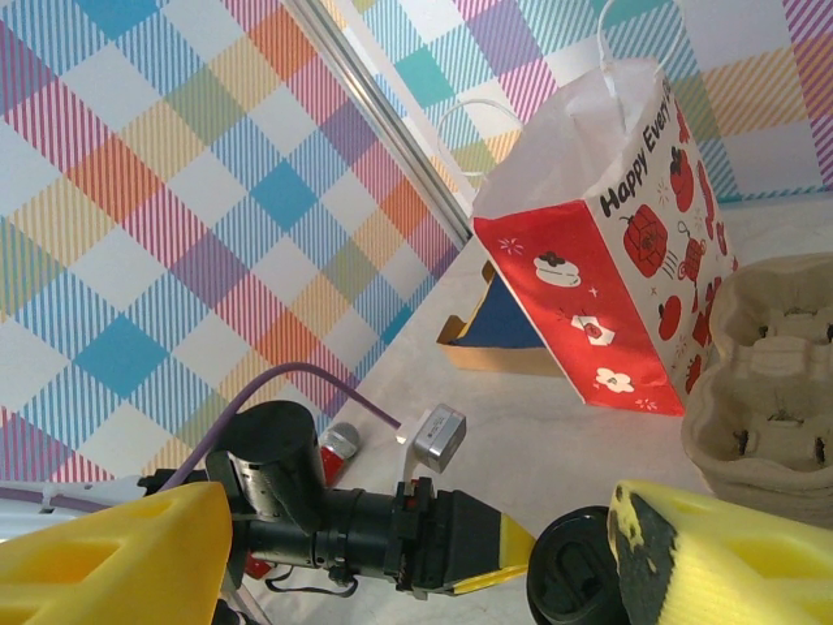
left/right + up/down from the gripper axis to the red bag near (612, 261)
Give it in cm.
Right: 14.6 cm, down: 5.9 cm
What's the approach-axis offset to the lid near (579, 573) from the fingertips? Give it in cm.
14.3 cm
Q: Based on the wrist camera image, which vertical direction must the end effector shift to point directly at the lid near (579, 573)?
Down
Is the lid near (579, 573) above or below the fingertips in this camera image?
Below
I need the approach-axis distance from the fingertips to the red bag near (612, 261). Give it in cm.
28.9 cm
